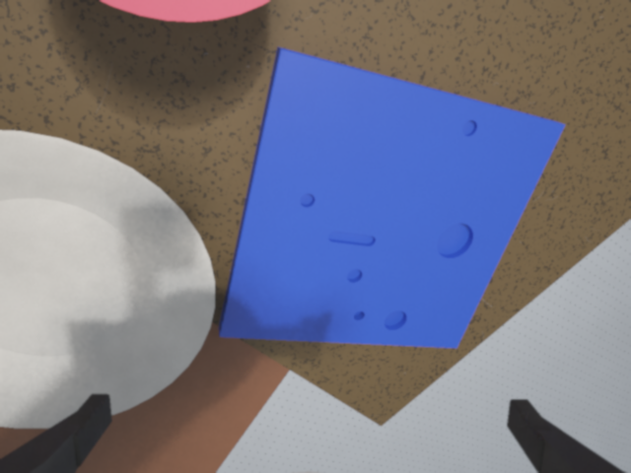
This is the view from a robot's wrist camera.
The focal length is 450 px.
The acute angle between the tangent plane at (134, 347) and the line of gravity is 66 degrees.
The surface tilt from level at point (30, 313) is 0 degrees.
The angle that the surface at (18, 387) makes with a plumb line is 61 degrees.
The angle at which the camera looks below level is 59 degrees.
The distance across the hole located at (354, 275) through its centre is 0.01 m.
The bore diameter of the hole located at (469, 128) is 0.01 m.
